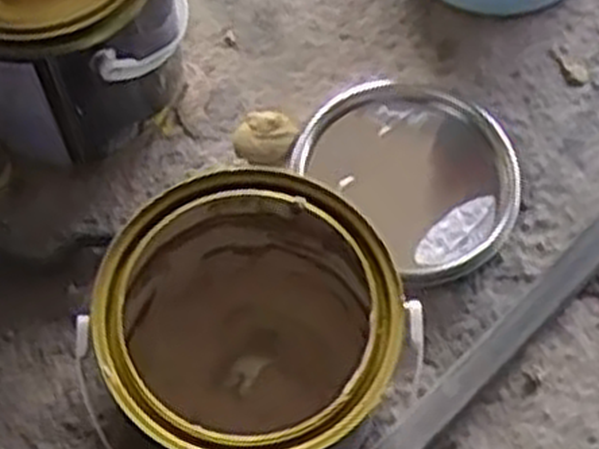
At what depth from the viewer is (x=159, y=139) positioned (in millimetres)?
695

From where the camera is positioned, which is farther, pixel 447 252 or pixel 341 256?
pixel 447 252

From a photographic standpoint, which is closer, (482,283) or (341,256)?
(341,256)

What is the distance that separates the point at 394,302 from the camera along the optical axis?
1.605 ft

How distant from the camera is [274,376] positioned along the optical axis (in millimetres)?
610

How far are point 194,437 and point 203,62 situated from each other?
0.340 m

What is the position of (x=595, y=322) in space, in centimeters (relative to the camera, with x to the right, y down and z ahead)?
(18.9, 6.4, 65.7)

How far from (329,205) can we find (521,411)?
0.735 feet

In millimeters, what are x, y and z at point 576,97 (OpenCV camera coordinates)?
(194, -89, 721)

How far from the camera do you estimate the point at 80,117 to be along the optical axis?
617 millimetres

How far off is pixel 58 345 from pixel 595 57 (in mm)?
430

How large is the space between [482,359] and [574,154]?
16.7cm

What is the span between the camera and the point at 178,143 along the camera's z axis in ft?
2.291

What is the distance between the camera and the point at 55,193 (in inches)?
26.83

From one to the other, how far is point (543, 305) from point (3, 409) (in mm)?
354

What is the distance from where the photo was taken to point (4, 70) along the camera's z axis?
56.2cm

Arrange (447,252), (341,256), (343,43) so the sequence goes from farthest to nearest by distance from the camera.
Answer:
(343,43)
(447,252)
(341,256)

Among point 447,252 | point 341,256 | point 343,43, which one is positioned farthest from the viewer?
point 343,43

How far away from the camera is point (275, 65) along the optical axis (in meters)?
0.721

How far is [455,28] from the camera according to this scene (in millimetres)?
738

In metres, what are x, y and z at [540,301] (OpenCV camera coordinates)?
(0.153, 0.050, 0.651)

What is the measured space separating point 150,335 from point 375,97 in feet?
0.756
